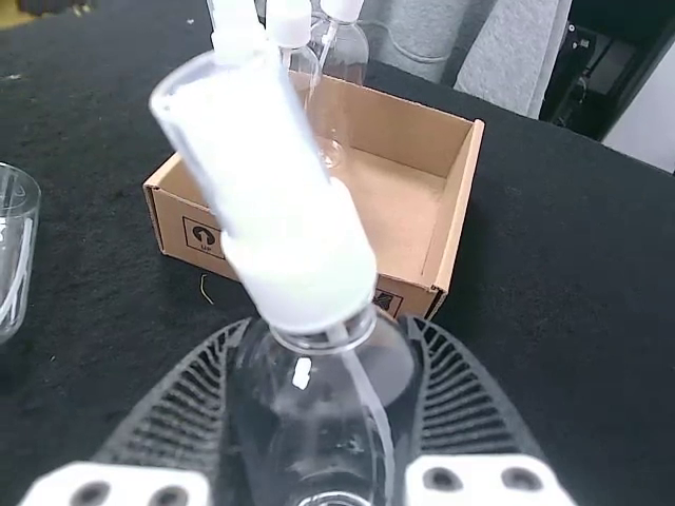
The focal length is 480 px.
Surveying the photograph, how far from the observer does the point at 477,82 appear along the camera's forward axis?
58.0 cm

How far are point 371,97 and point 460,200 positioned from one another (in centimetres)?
10.9

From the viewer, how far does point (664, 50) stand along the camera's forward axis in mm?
1497

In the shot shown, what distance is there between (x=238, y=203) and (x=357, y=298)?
2.9cm

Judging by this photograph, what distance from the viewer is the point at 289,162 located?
77mm

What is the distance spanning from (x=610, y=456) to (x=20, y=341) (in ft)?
0.953

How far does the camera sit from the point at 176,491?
2.92 inches

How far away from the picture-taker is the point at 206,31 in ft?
1.401

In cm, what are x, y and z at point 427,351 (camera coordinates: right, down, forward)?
(2.1, 2.3, 10.4)

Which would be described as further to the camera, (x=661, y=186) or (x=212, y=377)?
(x=661, y=186)

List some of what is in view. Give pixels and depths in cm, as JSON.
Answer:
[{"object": "boxed bottles", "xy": [343, 42], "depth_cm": 27.5}, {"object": "held bottle", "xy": [316, 422], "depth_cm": 9.6}, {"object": "cardboard box", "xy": [454, 211], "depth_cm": 25.3}]

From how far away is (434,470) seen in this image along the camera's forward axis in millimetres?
76

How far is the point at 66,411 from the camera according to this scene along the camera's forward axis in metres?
0.214

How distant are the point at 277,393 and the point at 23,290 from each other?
0.198m

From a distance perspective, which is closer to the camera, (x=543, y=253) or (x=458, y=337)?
(x=458, y=337)

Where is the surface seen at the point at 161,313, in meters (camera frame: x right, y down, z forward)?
(-0.088, 0.034, 0.250)

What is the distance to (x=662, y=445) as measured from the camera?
0.789 feet

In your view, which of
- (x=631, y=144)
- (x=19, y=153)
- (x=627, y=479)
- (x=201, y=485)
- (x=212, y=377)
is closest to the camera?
(x=201, y=485)
